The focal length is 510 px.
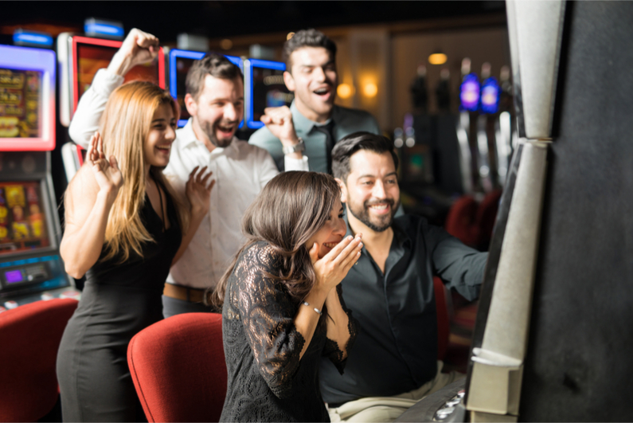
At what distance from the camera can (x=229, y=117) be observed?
6.15 feet

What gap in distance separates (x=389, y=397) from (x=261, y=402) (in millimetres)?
562

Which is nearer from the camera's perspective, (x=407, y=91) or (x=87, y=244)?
(x=87, y=244)

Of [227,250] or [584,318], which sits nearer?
[584,318]

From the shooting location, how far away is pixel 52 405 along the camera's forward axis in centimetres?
189

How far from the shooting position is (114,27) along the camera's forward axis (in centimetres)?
234

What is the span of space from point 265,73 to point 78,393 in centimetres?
178

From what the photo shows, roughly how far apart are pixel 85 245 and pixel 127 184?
23 cm

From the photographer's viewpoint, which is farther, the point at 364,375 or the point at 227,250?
the point at 227,250

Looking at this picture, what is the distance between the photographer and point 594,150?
68 centimetres

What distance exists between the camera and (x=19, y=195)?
7.86 feet

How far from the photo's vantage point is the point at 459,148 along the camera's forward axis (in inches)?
275

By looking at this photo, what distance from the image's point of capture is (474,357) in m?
0.70

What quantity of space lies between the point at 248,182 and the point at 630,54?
4.85 ft

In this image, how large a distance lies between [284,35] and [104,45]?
20.3 ft

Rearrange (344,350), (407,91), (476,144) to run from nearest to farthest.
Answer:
(344,350) → (476,144) → (407,91)

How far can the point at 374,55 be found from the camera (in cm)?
829

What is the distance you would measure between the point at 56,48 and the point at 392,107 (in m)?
6.86

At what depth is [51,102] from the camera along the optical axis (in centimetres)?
239

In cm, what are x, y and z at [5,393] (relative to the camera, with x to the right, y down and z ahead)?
(-101, 59, 166)

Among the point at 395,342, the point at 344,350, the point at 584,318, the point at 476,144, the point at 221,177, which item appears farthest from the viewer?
the point at 476,144

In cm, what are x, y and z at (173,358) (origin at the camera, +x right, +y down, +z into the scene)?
(-39, 40, 139)

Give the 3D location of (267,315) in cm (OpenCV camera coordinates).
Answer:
(-11, 23, 112)
